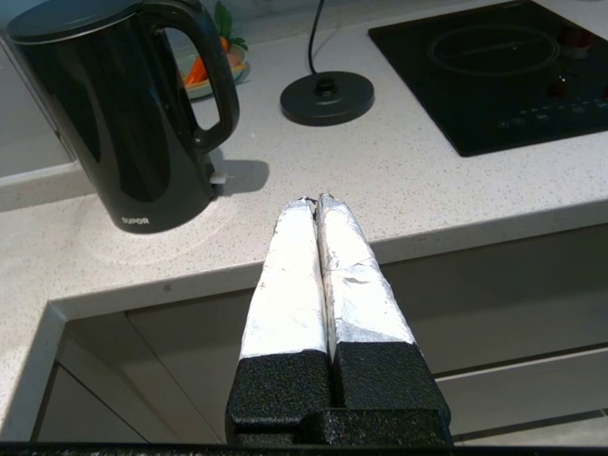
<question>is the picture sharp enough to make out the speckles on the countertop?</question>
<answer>yes, it's a bit soft but the speckles are still visible.</answer>
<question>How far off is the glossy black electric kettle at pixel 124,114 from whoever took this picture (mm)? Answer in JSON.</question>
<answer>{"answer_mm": 354}</answer>
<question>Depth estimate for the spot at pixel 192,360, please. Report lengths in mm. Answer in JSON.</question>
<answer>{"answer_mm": 541}</answer>
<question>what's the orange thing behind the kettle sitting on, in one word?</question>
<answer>plate</answer>
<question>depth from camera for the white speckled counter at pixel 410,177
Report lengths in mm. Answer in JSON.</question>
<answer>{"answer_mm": 468}</answer>
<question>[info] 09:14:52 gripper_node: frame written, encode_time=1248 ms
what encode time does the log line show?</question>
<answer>1248 ms</answer>
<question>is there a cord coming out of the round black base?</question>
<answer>yes, a black one</answer>
